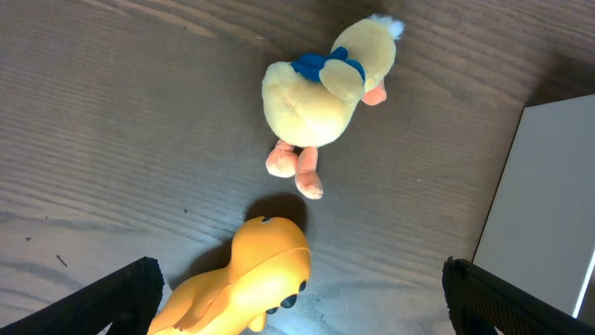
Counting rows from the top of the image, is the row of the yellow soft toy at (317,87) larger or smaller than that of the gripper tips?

Smaller

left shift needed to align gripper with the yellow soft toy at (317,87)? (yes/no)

No

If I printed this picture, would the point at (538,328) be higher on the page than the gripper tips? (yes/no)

No

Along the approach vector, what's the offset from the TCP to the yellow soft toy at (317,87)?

13.9 cm

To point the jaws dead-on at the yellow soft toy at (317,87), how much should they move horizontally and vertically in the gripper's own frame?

Right by 1.2 cm and up by 3.1 cm

